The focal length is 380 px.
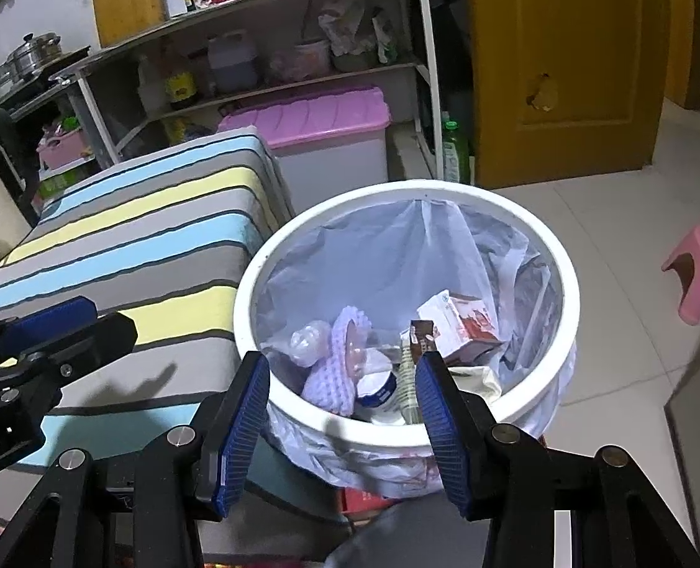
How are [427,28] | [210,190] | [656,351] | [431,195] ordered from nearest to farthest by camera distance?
[431,195]
[210,190]
[656,351]
[427,28]

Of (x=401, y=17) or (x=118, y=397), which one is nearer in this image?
(x=118, y=397)

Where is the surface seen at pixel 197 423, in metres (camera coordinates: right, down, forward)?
(-0.037, 0.035, 0.084)

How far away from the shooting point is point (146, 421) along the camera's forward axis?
0.697 feet

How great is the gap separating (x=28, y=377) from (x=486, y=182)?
1.27m

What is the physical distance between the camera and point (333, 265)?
0.36 m

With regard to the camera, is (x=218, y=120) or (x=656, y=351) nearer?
(x=656, y=351)

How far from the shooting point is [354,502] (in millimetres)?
385

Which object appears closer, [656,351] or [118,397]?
[118,397]

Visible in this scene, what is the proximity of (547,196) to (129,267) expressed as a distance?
1217 millimetres

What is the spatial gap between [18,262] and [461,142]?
1.17m

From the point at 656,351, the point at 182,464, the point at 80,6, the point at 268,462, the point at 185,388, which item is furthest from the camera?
the point at 80,6

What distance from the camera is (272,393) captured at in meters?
0.21

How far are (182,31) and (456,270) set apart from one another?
129.7 centimetres

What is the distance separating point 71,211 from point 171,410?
45.1cm

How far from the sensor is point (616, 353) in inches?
27.82

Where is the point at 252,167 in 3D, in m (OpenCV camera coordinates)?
(-0.122, -0.145, 0.453)

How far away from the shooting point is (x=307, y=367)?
11.44 inches

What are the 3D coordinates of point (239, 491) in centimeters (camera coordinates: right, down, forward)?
(-2.5, 4.8, 7.6)

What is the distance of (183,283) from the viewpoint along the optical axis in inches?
11.99

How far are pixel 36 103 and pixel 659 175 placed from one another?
2.28m

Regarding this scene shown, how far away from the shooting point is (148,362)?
24.9 cm

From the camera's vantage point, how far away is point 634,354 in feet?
2.27
